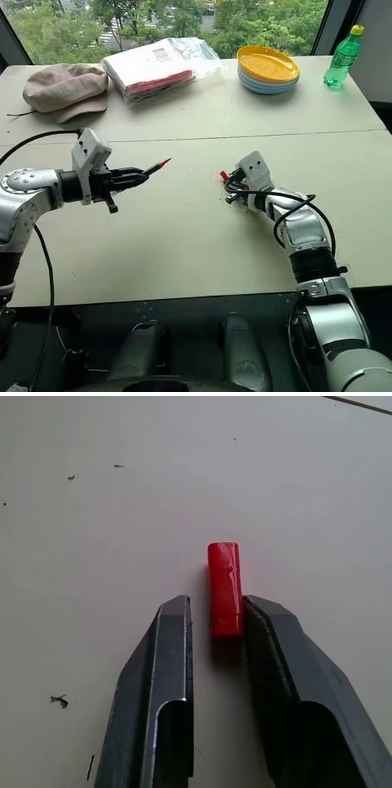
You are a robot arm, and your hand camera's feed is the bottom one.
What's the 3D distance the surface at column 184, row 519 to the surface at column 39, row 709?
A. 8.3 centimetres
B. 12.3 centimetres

A

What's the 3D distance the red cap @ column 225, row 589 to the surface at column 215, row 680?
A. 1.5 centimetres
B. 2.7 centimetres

B

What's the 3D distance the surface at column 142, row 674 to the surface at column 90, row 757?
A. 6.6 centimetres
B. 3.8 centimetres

B

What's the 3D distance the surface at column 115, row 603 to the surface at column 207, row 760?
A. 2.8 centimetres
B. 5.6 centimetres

B

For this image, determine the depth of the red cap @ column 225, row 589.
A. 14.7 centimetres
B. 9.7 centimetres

B

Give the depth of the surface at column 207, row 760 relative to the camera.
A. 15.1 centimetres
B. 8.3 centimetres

B

